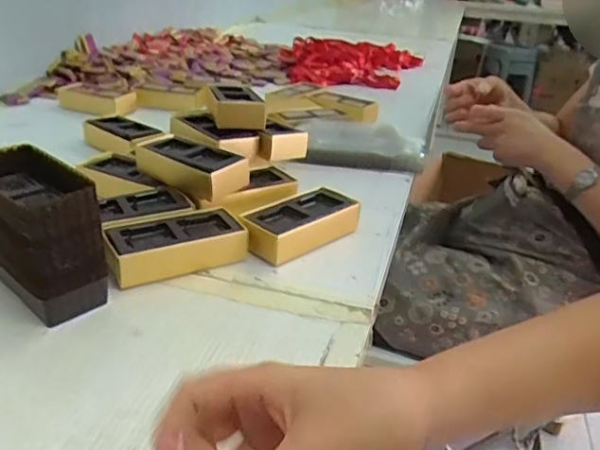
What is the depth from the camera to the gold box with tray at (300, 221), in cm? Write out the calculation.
Edges: (248, 244), (360, 204)
Actual size across the line of sight ≈ 11.6 cm
Size in pixels = sqrt((360 - 248)^2 + (244 - 204)^2) = 119 px
Focal length ≈ 540 px
Distance from the camera = focal length * actual size / size in pixels = 540 * 11.6 / 119 = 52.6 cm
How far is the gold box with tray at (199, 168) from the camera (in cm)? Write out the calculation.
Edges: (135, 150), (248, 183)
Actual size across the line of sight ≈ 12.3 cm
Size in pixels = sqrt((248 - 135)^2 + (183 - 150)^2) = 118 px
Distance from the camera = focal length * actual size / size in pixels = 540 * 12.3 / 118 = 56.3 cm
